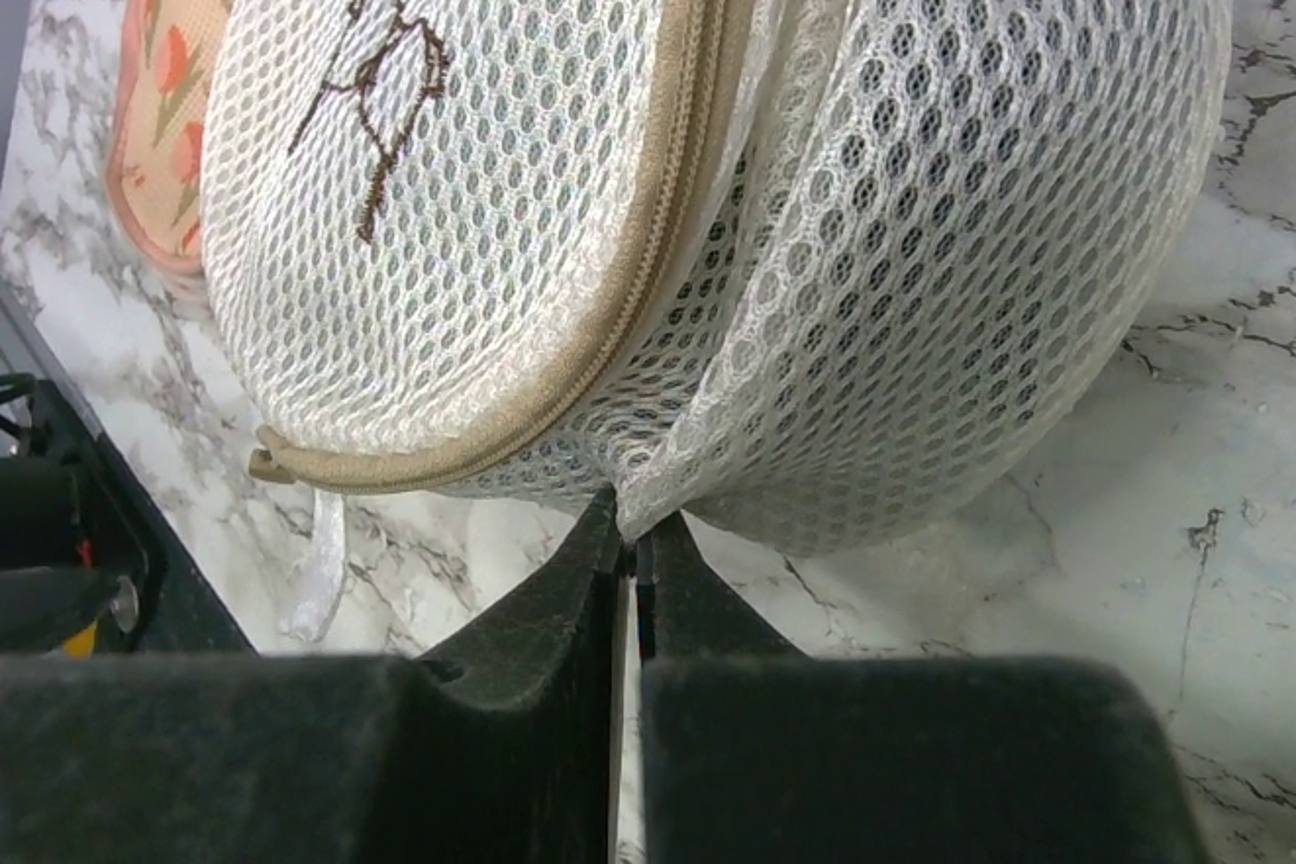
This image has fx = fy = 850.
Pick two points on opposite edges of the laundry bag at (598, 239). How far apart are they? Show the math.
Actual span ≈ 17.4 cm
Endpoints: (206, 239), (1171, 239)
Span in pixels = 1171 − 206 = 965 px
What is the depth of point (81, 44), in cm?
49.3
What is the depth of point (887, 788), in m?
0.031
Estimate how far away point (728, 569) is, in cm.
22.1
